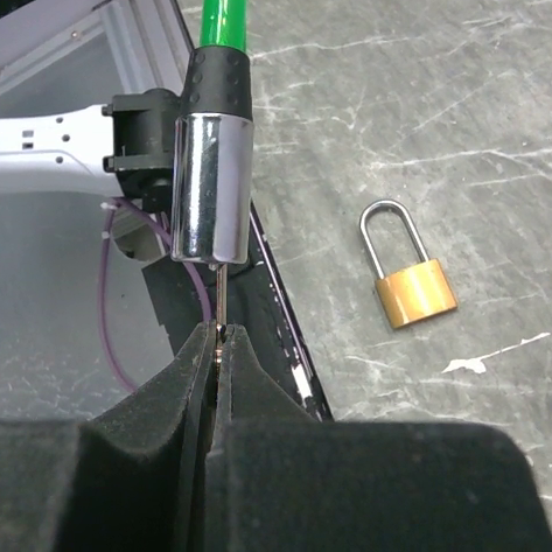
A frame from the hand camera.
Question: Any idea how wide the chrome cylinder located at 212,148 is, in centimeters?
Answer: About 2.0cm

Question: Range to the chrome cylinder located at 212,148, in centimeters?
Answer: About 13.0cm

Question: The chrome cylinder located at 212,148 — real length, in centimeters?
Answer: About 3.8cm

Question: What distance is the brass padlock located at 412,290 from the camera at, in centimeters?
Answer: About 43.0cm

